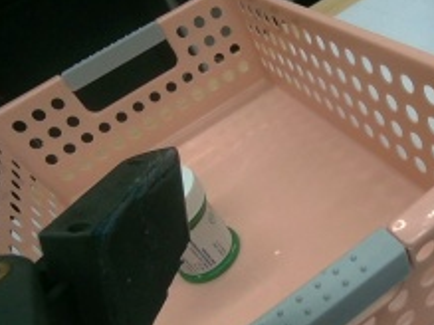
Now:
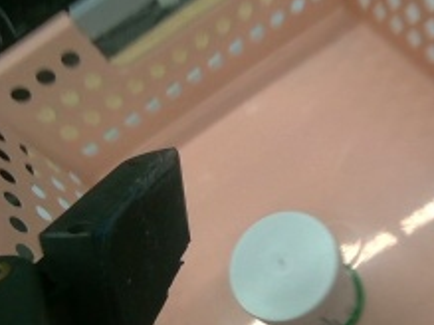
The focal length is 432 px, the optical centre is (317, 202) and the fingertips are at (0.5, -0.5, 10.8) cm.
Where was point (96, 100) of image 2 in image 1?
[74, 135]
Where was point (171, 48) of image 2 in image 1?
[132, 100]
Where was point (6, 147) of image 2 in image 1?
[0, 166]
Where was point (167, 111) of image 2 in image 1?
[128, 149]
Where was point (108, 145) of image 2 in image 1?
[81, 172]
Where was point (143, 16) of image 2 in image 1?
[111, 78]
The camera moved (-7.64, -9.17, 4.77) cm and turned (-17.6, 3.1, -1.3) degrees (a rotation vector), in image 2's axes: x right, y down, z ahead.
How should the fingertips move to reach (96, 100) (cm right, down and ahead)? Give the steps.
Match in image 1: (74, 135)
Lens distortion: small
Corrected for the turn = (74, 135) rotated by (17.6, -3.1, 1.3) degrees = (17, -25)
Disparity in y = -25 − 100 = -125 px
Pixels from centre = -25 − 202 = -227 px
Depth = (focal length × move down − pixels from centre × move ahead) ÷ disparity = (432 × (-9.17) − (-227) × 4.77) ÷ (-125) = (-3961.44 − (-1082.79)) ÷ (-125) = -2878.65 ÷ (-125) = 23.0 cm
Right of the camera ≈ -11.9 cm
Down from the camera ≈ -5.5 cm
Offset = (right, down, depth) − fingertips = (-11.9, -5.5, 23.0) − (0.5, -0.5, 10.8) = (-12.4, -5.0, 12.2) cm
Between the fingers? no
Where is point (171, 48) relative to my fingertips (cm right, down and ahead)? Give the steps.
Match in image 1: (132, 100)
Lens distortion: small
Corrected for the turn = (132, 100) rotated by (17.6, -3.1, 1.3) degrees = (80, -67)
Disparity in y = -67 − 48 = -115 px
Pixels from centre = -67 − 202 = -269 px
Depth = (focal length × move down − pixels from centre × move ahead) ÷ disparity = (432 × (-9.17) − (-269) × 4.77) ÷ (-115) = (-3961.44 − (-1283.13)) ÷ (-115) = -2678.31 ÷ (-115) = 23.3 cm
Right of the camera = (x − centre x) × depth ÷ focal length = (171 − 317) × 23.3 ÷ 432 = -7.9 cm
Down from the camera = (y − centre y) × depth ÷ focal length = (48 − 202) × 23.3 ÷ 432 = -8.3 cm
Offset = (right, down, depth) − fingertips = (-7.9, -8.3, 23.3) − (0.5, -0.5, 10.8) = (-8.4, -7.8, 12.5) cm
Between the fingers? no
